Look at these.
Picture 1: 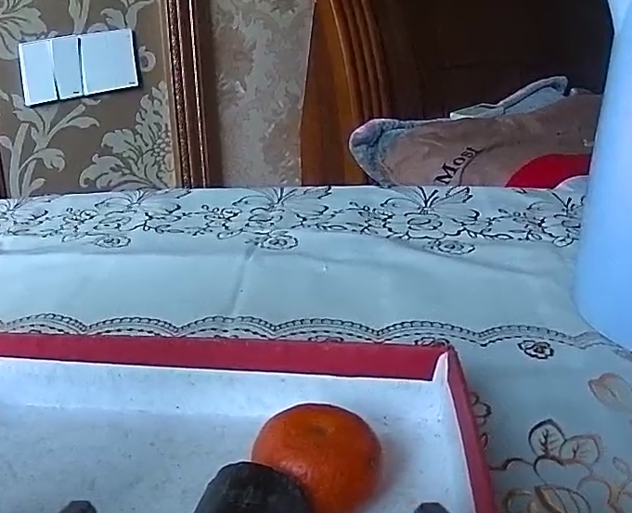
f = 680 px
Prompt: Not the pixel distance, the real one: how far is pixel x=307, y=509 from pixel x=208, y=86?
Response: 97.1 cm

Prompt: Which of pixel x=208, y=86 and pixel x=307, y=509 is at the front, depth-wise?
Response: Pixel x=307, y=509

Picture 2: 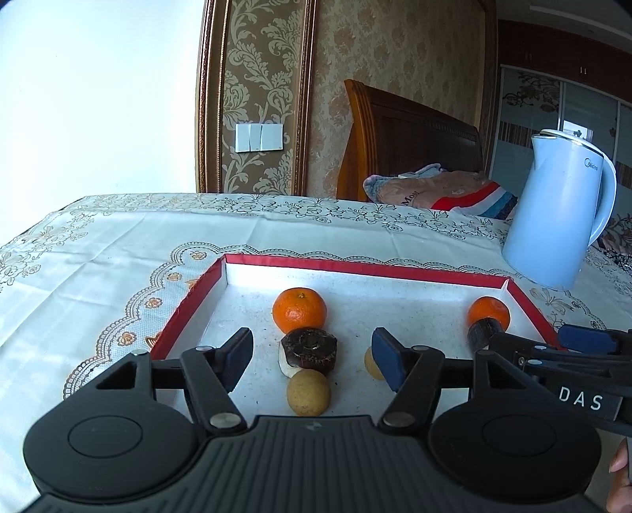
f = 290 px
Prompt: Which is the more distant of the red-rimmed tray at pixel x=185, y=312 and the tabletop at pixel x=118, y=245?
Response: The tabletop

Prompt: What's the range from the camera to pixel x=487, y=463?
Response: 4.1 cm

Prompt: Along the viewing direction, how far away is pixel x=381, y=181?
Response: 114.7 cm

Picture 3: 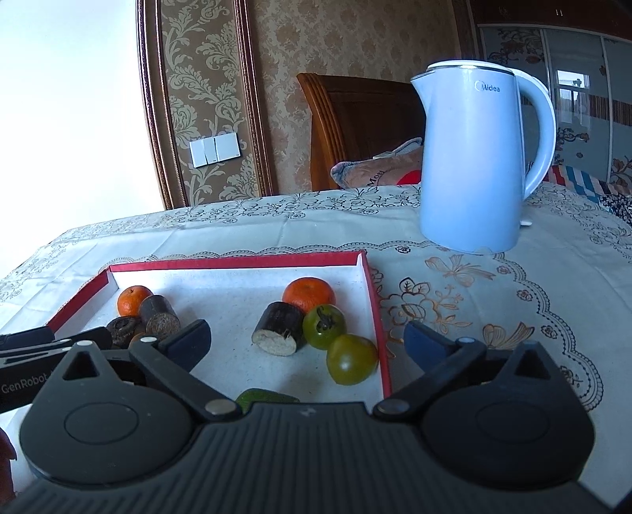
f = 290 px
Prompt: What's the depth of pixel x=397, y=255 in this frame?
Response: 33.2 cm

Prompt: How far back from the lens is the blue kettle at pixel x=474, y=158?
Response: 28.6 cm

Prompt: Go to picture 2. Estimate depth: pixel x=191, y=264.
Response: 32.8 cm

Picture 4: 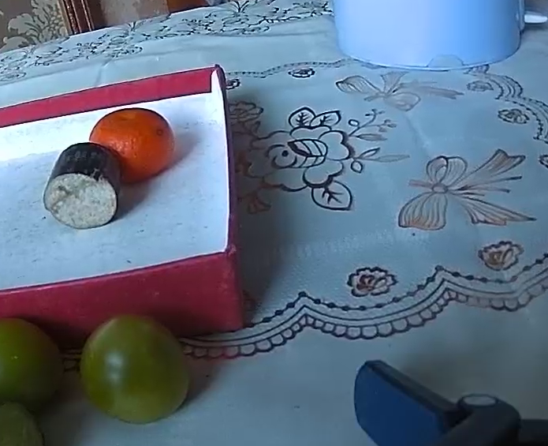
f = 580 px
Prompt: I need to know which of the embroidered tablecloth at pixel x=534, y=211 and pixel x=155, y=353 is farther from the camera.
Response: The embroidered tablecloth at pixel x=534, y=211

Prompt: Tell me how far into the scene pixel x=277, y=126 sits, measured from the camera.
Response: 34.0 cm

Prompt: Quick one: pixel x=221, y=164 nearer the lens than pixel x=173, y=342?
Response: No

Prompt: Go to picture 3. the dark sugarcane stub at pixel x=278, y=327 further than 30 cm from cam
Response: No

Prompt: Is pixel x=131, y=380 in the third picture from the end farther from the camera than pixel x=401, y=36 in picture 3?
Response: No

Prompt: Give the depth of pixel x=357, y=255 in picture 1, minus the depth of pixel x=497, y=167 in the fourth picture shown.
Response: 18.3 cm

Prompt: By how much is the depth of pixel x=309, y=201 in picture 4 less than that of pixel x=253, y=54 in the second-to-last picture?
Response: 64.7 cm

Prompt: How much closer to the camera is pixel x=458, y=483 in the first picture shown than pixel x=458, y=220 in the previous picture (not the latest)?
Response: 9.4 cm

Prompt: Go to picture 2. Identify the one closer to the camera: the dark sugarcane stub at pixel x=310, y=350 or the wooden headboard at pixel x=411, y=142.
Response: The dark sugarcane stub

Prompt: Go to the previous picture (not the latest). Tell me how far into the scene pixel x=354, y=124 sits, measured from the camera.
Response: 121.3 cm

